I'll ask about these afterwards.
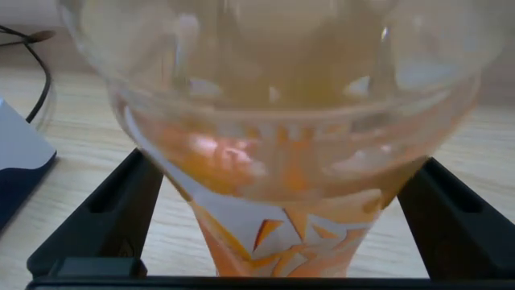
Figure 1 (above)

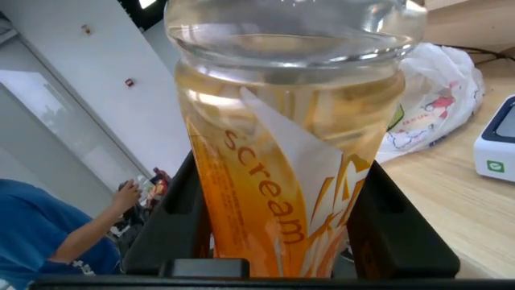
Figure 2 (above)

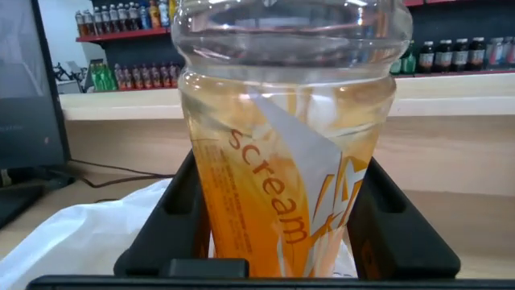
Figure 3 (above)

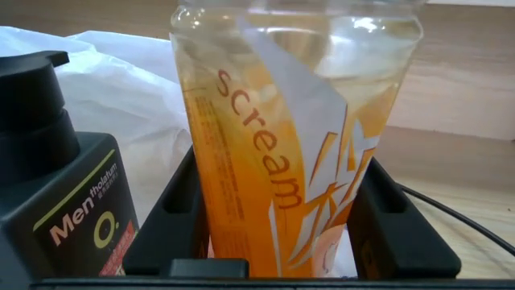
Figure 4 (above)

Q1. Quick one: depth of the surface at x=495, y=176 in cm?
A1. 26.8 cm

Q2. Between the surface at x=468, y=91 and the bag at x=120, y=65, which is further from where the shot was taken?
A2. the surface at x=468, y=91

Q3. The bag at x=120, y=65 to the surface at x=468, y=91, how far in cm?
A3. 38.8 cm

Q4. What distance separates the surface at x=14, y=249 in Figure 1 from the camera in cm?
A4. 18.3 cm

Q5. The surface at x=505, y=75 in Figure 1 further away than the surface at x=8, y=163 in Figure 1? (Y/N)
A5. Y

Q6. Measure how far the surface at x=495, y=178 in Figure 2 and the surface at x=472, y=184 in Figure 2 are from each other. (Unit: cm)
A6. 2.8 cm

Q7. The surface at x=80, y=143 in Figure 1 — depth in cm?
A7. 24.9 cm

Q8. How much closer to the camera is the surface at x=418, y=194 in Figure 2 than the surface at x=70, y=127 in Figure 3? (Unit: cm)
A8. 9.6 cm

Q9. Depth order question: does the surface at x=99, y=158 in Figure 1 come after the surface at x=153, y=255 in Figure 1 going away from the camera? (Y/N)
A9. Y

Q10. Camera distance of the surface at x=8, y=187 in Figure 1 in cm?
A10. 19.3 cm

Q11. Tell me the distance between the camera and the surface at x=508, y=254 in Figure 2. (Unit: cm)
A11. 29.0 cm

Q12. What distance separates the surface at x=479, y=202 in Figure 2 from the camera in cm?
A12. 35.0 cm

